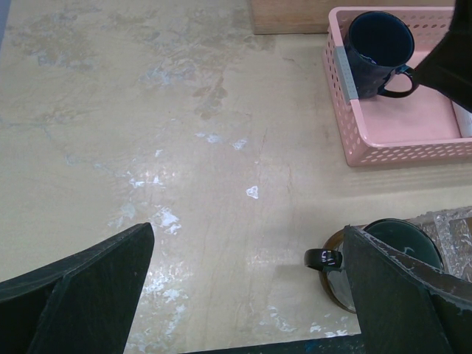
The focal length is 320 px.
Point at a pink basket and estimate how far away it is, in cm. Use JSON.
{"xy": [394, 129], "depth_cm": 46.9}
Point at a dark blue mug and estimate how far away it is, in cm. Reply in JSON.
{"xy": [379, 43], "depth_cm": 45.9}
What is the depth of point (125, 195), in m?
0.393
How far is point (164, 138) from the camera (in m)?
0.424
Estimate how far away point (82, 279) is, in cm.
9.0
